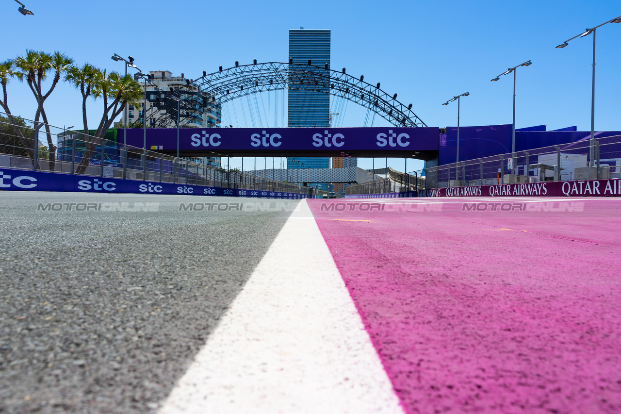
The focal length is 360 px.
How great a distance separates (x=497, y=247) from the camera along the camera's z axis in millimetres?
2377

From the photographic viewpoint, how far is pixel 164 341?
2.66 ft

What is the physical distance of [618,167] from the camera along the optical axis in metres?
13.1

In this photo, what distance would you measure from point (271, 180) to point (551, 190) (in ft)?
136

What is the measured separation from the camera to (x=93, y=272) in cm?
147

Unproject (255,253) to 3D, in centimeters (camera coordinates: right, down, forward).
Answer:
(-32, 27, 212)

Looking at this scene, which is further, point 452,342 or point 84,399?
point 452,342

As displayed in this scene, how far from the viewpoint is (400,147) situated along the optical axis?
38312mm

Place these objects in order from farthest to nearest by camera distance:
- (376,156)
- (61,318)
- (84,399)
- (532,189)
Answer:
(376,156)
(532,189)
(61,318)
(84,399)

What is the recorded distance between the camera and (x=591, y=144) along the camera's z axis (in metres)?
13.5

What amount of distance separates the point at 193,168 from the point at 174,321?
29.6 meters

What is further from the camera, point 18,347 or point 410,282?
point 410,282

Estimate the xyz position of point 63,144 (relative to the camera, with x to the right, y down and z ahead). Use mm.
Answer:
(-9453, -2375, 13688)

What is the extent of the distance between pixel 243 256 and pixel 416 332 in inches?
51.7

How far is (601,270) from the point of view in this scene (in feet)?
5.39

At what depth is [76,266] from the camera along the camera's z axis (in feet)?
5.14

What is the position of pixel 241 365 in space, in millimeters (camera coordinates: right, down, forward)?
(-138, 317, 715)

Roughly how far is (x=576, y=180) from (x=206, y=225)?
14.9 m

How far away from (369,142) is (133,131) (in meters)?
27.7

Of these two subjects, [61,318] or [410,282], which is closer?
[61,318]

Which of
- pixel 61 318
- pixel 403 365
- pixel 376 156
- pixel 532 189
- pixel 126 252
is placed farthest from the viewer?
pixel 376 156

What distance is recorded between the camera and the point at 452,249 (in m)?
2.32

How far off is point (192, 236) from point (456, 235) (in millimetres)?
2200
